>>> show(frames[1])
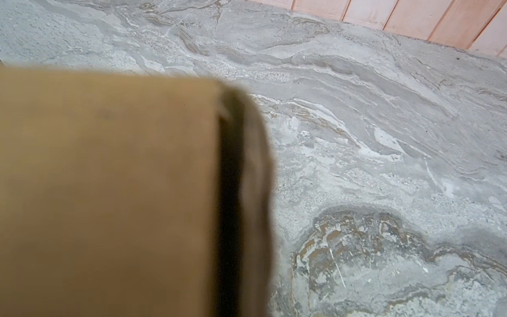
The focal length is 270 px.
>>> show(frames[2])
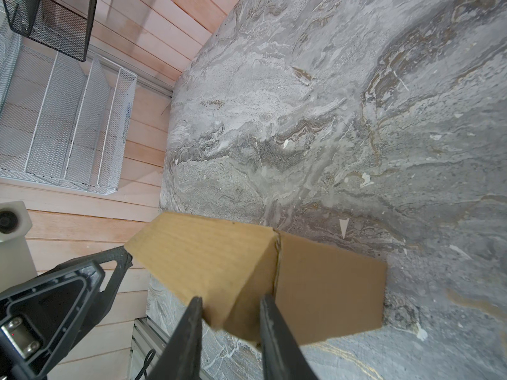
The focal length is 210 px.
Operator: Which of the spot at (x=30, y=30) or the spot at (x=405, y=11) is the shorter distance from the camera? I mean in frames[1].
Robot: spot at (x=30, y=30)
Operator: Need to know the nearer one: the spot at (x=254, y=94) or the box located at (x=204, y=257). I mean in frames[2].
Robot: box located at (x=204, y=257)
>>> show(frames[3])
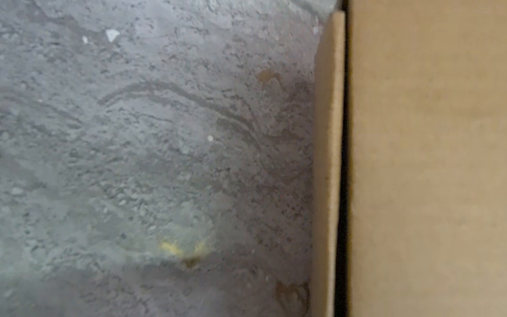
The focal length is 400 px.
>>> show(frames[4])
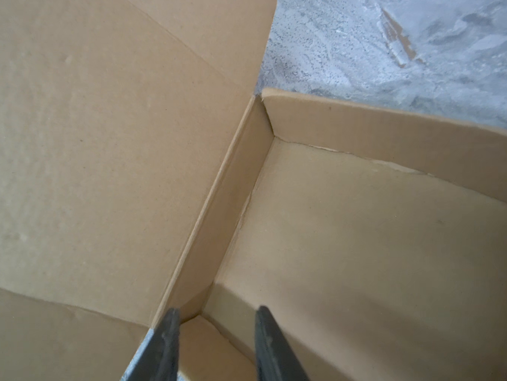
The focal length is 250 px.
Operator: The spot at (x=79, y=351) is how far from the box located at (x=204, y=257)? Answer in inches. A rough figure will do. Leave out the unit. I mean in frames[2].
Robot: 28
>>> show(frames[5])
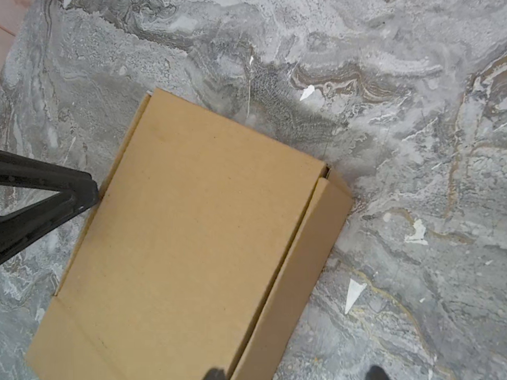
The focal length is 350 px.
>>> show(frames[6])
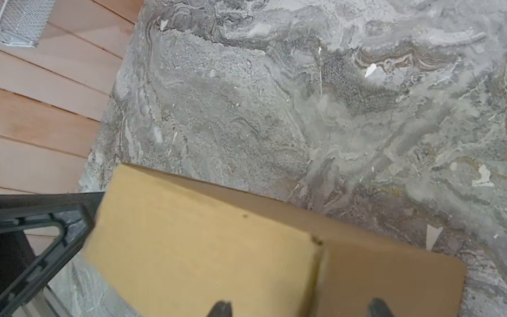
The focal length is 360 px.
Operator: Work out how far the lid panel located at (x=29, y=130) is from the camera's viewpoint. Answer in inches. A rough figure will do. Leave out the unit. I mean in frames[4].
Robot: 3
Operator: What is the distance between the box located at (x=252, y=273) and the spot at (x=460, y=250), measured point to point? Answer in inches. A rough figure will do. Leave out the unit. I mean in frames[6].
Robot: 6
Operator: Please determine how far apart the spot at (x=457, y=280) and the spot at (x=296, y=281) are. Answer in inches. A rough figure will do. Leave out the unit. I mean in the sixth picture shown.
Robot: 5
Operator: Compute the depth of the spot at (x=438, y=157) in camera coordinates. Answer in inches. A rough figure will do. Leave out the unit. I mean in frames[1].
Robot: 11
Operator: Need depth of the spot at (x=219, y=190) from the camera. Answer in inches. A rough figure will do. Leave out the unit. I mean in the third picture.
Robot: 5
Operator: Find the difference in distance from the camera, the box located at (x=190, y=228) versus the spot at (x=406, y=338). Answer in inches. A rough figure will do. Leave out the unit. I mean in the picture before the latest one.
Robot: 1
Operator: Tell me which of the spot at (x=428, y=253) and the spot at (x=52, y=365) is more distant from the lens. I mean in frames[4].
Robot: spot at (x=428, y=253)
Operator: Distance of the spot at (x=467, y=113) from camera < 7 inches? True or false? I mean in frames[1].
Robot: false
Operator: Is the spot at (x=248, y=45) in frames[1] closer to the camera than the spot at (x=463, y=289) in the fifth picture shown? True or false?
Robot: false
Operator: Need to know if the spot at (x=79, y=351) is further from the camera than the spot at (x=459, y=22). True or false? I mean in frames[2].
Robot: true
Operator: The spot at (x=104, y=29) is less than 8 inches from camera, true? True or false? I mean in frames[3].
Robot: true
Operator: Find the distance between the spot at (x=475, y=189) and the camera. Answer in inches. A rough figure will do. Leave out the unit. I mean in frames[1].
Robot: 11
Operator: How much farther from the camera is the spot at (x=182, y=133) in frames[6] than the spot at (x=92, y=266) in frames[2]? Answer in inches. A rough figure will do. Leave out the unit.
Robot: 12
